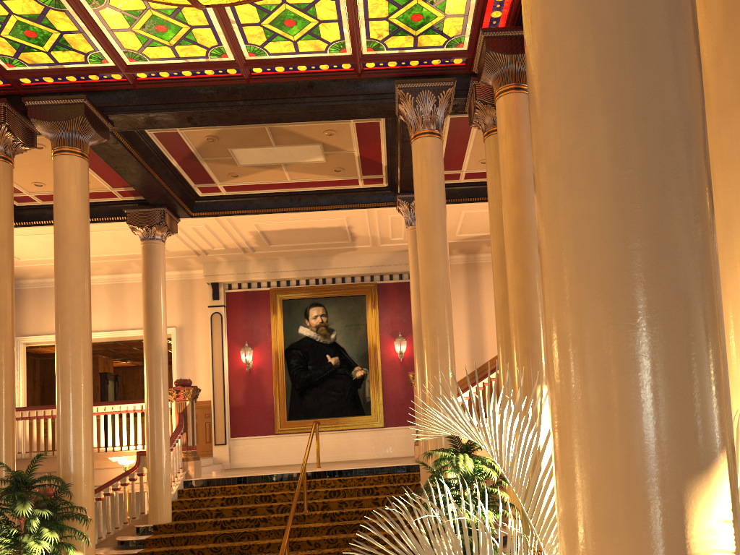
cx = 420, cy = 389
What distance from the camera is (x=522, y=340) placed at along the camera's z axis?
5996 mm

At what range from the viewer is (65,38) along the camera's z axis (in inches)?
244

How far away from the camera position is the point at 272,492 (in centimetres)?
1055

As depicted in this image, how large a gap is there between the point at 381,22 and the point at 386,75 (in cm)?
86

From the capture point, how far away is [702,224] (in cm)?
117

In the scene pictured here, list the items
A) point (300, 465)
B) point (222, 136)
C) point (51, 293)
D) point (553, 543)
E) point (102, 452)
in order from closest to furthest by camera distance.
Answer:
point (553, 543)
point (222, 136)
point (102, 452)
point (300, 465)
point (51, 293)

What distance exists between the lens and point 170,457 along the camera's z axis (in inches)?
409

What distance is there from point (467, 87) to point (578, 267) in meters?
6.86

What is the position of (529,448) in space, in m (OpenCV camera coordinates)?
(0.30, 0.16, 1.68)

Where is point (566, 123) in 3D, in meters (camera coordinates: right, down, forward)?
(0.28, -0.52, 1.22)

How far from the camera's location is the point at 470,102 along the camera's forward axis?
282 inches

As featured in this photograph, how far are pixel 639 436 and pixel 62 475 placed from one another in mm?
6865

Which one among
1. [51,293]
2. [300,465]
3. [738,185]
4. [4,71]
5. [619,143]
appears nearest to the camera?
[619,143]

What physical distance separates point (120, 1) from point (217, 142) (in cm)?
282

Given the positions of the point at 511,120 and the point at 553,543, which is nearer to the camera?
the point at 553,543

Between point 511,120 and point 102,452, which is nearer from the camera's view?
point 511,120

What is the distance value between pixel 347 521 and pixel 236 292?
7554 millimetres

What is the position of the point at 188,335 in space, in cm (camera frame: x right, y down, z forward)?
(-555, -129, 1503)

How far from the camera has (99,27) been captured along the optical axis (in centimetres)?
606

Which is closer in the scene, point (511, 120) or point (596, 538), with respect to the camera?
point (596, 538)

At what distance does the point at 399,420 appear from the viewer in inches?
583

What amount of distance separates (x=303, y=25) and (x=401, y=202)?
3.95m

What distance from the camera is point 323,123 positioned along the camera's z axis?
820 centimetres
